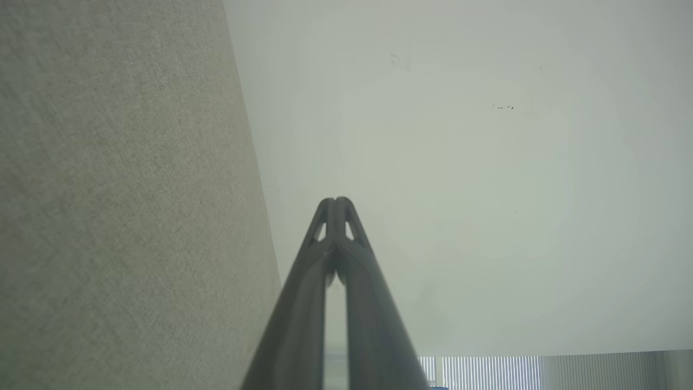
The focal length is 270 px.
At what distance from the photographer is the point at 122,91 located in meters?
0.16

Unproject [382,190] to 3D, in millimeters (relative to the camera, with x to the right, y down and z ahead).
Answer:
(99, 10, 709)

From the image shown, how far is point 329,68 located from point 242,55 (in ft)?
0.57

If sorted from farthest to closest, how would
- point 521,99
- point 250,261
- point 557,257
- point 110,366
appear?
point 557,257 > point 521,99 > point 250,261 > point 110,366

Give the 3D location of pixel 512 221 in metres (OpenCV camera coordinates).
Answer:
(0.470, 0.099, 0.737)

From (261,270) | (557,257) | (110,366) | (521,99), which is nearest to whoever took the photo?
(110,366)

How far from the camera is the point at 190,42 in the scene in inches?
9.24

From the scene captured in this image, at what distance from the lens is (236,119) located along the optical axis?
335 mm

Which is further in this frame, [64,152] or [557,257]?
[557,257]

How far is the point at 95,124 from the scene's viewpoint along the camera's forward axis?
0.14 m

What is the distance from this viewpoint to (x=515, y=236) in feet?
2.46

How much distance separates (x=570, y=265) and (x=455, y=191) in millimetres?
479

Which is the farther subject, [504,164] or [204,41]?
[504,164]

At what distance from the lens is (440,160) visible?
2.151 feet

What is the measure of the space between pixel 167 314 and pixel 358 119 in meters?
0.50

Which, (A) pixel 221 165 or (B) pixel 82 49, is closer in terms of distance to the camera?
(B) pixel 82 49

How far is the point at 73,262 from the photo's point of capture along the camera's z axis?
13.1 centimetres

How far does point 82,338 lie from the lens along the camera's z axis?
0.14 metres

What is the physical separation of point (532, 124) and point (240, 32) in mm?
649

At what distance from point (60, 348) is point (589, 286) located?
47.44 inches

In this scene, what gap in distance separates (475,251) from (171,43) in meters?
0.85

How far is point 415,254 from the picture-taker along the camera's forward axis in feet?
2.79

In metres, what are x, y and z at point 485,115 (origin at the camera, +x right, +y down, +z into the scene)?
(0.313, -0.160, 0.587)
